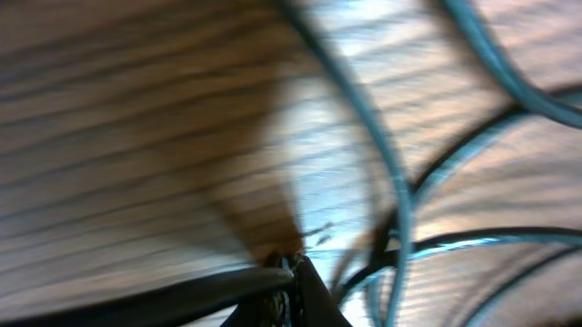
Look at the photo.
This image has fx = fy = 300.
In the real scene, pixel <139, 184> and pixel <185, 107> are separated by 1 inch, point to point.
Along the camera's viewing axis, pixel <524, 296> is 5 inches out.
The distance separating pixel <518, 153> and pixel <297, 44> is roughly 3 inches.
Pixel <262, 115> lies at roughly 3 inches from the camera.
